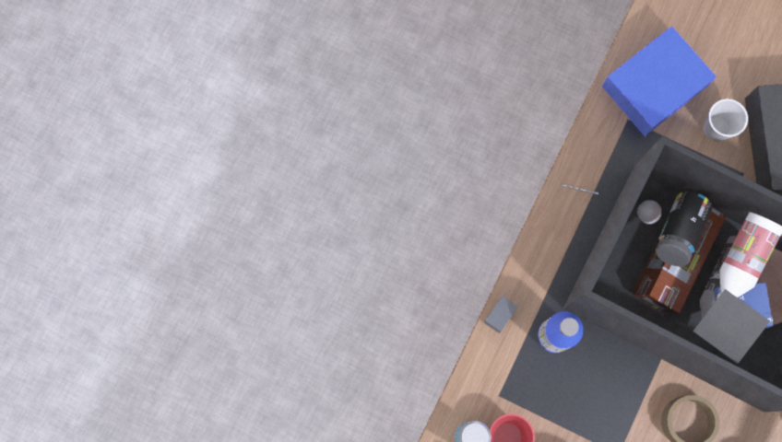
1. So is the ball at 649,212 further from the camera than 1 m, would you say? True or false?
true
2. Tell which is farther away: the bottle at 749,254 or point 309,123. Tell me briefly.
Point 309,123 is further.
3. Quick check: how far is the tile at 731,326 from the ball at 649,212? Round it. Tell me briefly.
I get 0.3 m.
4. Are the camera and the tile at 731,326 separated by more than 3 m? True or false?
false
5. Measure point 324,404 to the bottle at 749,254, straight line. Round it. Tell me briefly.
roughly 1.3 m
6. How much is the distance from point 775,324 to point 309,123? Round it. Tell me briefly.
Close to 1.4 m.
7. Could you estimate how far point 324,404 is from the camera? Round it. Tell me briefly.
Its depth is about 2.9 m.
